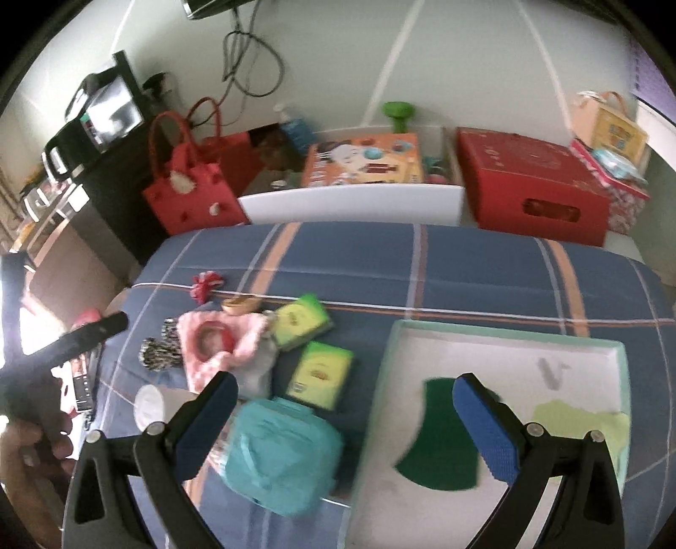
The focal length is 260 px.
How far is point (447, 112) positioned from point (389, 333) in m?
0.578

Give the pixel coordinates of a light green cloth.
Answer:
[579,422]

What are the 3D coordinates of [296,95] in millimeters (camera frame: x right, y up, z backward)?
(-119, 524, -516)

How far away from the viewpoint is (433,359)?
0.249m

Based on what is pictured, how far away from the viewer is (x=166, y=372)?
0.996 ft

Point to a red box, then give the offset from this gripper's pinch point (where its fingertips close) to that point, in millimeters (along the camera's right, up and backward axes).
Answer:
(533, 186), offset (348, 240, -219)

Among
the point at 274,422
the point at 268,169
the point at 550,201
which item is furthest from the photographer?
the point at 268,169

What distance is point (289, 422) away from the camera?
0.166m

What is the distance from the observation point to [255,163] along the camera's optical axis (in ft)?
1.663

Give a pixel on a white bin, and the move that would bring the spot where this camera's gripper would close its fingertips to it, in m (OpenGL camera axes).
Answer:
(355, 202), offset (0.021, 0.197, -0.289)

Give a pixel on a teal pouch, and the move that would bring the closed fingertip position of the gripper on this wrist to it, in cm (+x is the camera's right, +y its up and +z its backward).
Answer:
(281, 456), offset (-4.3, -7.3, -2.2)

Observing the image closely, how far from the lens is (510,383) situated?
8.48 inches

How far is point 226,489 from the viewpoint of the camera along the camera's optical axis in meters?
0.206

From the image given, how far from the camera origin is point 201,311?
309 millimetres

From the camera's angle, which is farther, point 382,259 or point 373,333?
point 382,259

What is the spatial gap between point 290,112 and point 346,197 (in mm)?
370

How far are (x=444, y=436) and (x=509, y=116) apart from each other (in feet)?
2.327

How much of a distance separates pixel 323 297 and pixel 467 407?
0.832ft

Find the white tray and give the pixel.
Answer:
[592,359]

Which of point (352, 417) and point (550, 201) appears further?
point (550, 201)

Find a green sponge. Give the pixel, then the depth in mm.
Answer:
[444, 438], 178 mm

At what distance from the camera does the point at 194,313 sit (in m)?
0.307

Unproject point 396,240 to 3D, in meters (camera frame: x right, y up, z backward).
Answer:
(0.077, 0.082, -0.364)
